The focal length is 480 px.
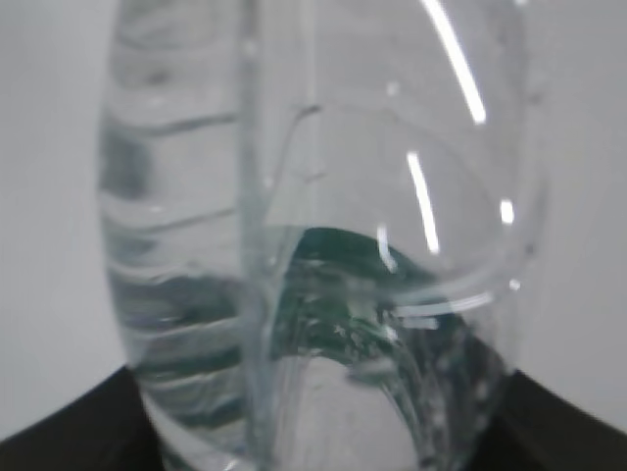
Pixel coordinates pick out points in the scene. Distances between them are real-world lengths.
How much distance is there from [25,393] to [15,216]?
87 millimetres

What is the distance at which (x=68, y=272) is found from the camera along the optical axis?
244 millimetres

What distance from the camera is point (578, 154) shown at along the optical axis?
0.747 feet

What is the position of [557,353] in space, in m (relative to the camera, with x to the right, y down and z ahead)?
(0.112, 0.063, 0.224)

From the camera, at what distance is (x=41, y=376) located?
0.24 m

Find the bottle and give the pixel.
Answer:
(313,235)

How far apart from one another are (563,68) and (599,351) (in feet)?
0.44

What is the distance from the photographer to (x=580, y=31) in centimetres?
22.6

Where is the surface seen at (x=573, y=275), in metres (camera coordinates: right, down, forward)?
(0.121, 0.027, 0.226)

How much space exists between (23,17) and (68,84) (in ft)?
0.13

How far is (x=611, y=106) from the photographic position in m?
0.22

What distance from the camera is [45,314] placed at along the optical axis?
24.2 cm

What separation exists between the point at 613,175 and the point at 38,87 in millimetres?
278

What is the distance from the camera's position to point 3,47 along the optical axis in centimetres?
24.2

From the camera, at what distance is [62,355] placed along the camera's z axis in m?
0.24
